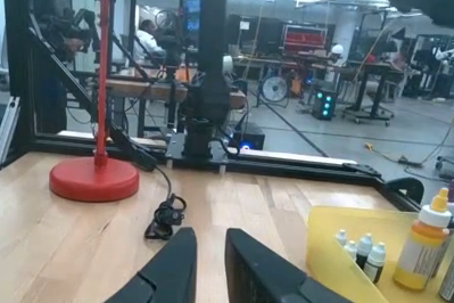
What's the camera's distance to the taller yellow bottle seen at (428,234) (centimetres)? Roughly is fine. Approx. 40 cm
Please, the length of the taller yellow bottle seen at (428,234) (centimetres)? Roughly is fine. Approx. 12 cm
